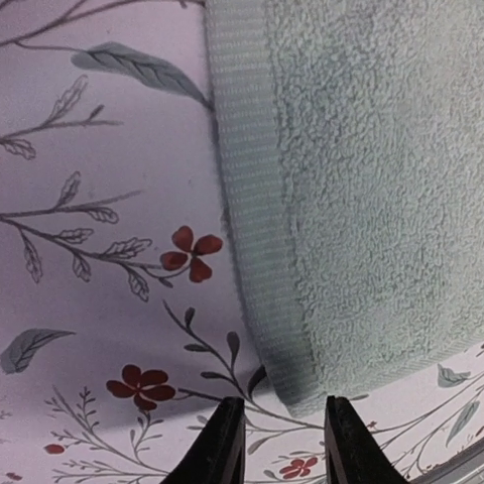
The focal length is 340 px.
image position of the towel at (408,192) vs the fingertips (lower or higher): higher
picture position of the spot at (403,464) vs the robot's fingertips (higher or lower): lower
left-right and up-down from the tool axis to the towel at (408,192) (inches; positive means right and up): 1.4, 2.3
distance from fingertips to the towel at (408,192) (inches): 2.9
